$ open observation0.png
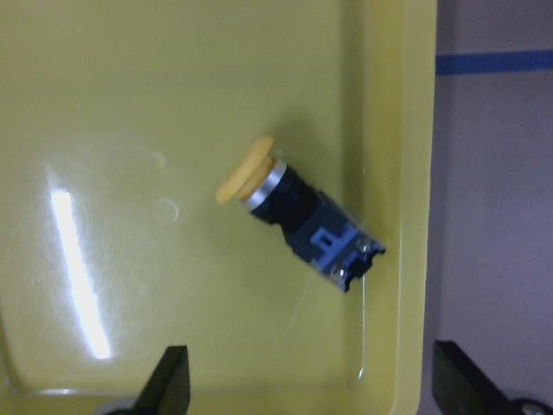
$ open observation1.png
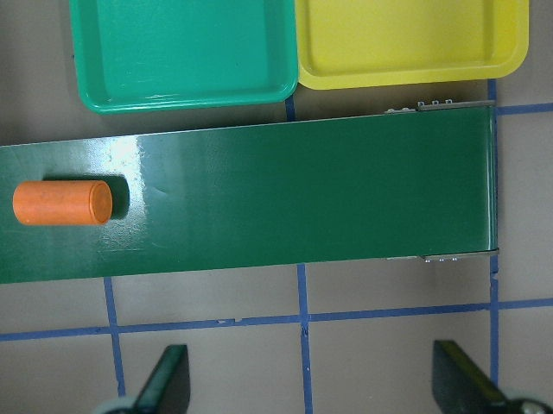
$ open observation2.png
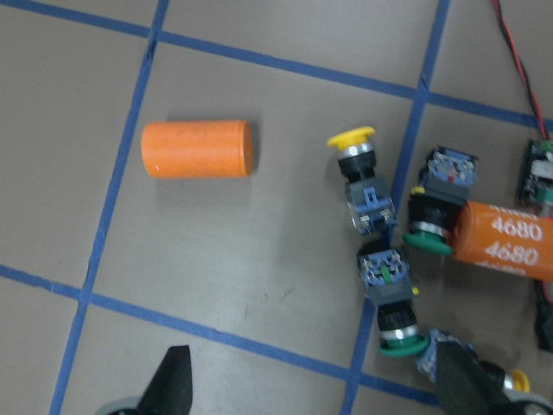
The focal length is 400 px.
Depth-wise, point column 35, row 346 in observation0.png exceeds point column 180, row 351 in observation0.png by 95 millimetres.
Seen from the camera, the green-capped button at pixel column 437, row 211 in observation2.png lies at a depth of 305 millimetres.
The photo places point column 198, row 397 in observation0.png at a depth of 239 millimetres.
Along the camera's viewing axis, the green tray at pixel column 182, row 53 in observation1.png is 469 millimetres out.
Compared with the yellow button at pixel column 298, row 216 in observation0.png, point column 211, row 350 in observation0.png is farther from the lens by 57 millimetres.
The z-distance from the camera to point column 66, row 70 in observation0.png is 196 millimetres.
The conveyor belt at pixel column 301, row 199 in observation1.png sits 422 millimetres from the camera.
